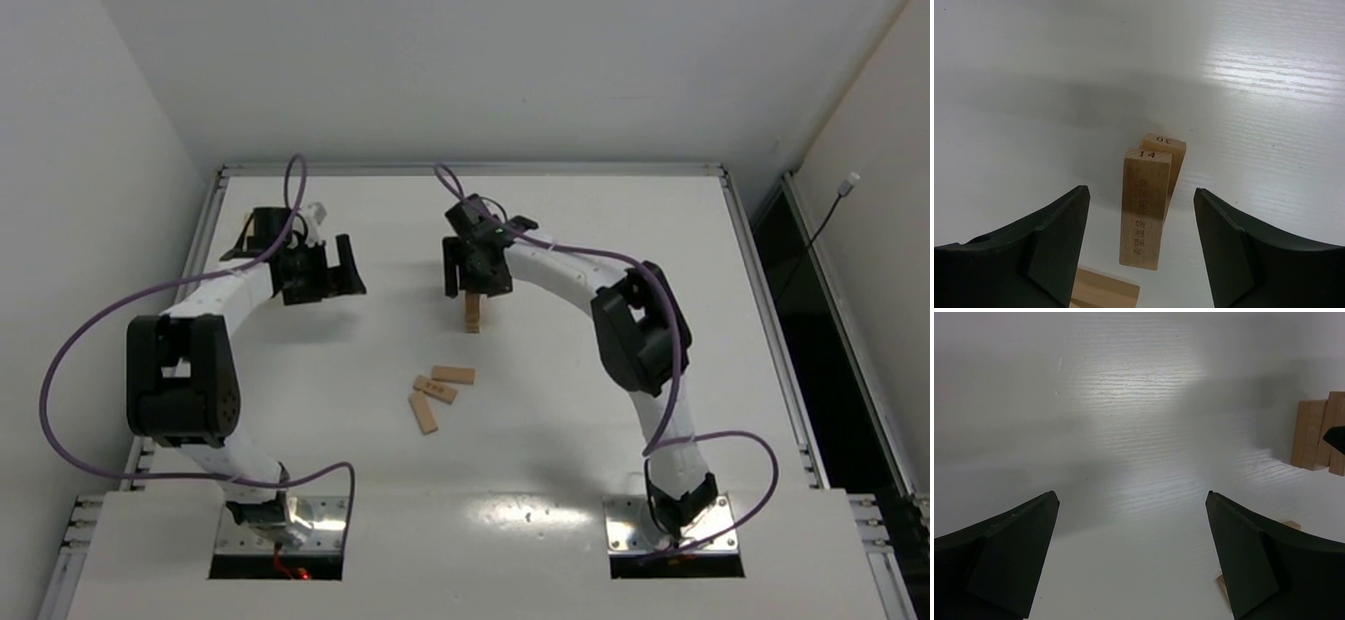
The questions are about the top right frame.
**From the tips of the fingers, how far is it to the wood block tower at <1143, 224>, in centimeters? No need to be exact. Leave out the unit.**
2

